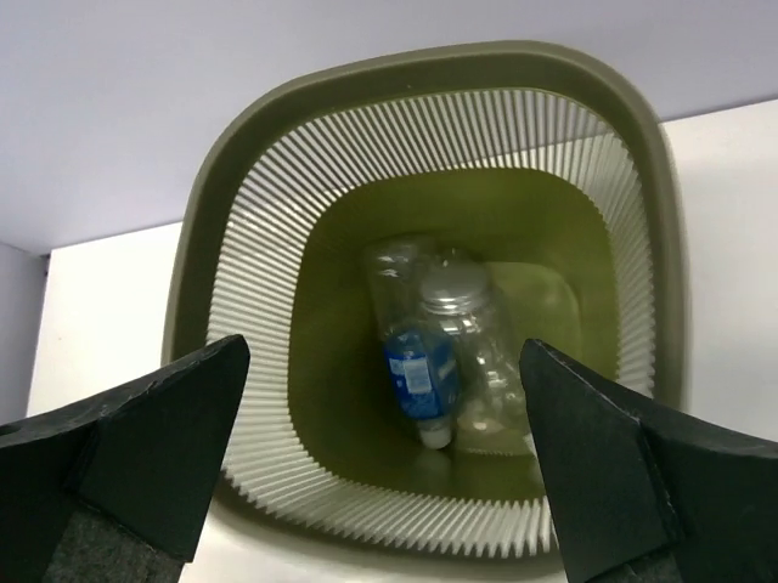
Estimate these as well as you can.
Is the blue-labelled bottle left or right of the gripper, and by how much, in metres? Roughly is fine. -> Should be 0.02 m right.
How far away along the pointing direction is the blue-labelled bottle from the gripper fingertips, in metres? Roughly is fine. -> 0.15 m more.
